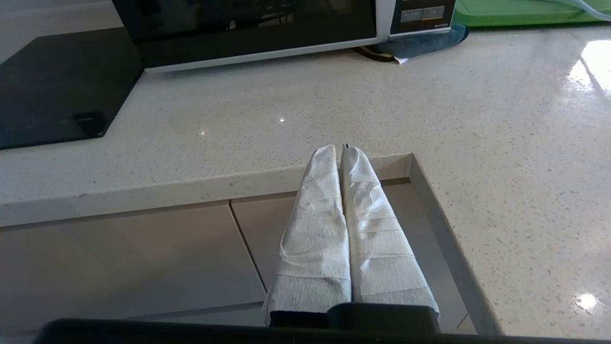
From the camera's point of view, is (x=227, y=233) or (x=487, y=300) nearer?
(x=487, y=300)

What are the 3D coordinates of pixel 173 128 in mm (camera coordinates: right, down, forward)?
(-177, -58, 411)

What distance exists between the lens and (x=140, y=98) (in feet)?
1.56

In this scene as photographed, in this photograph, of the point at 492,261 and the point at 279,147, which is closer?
the point at 492,261

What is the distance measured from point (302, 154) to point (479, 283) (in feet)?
0.69

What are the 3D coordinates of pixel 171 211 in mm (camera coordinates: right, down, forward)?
(-155, 46, 353)

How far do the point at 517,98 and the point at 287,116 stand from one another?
11.90 inches

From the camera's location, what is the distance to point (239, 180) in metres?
0.34

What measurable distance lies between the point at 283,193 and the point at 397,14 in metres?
0.32

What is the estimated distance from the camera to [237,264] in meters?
0.47

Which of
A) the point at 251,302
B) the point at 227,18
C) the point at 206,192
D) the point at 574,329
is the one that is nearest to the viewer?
the point at 574,329

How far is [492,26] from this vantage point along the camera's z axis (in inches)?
21.90

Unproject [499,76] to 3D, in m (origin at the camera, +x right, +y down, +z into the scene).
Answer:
(0.278, -0.137, 0.439)

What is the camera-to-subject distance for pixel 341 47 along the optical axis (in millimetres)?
480

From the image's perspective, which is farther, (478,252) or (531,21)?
(531,21)

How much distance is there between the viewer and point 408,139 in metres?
0.36

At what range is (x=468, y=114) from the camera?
0.38 meters

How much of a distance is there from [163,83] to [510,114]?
0.51 metres

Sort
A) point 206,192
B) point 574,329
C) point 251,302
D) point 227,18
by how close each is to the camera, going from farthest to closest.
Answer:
1. point 251,302
2. point 227,18
3. point 206,192
4. point 574,329

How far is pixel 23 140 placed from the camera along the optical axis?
0.42 metres

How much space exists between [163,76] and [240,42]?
0.526 feet

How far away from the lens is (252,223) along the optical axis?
1.276 feet

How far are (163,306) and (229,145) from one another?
1.179 ft
